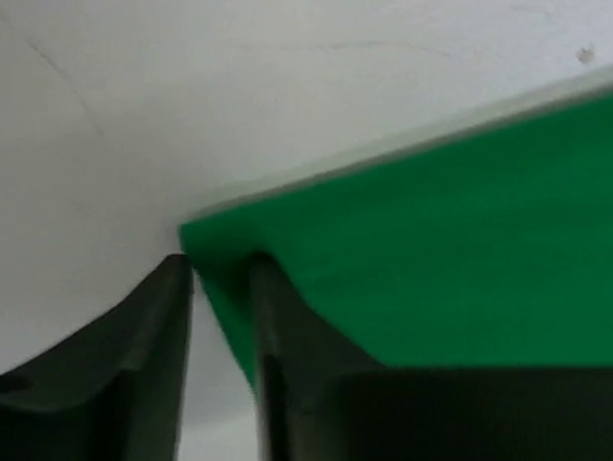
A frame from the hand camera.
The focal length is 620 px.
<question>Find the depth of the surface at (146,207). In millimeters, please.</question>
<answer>141 mm</answer>
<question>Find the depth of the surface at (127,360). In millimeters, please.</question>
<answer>84 mm</answer>
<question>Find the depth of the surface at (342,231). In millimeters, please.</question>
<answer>146 mm</answer>
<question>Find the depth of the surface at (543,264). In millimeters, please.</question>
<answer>153 mm</answer>
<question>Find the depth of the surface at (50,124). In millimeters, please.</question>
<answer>130 mm</answer>
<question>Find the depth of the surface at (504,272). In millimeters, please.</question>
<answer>154 mm</answer>
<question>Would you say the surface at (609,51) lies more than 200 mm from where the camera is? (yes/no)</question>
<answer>no</answer>
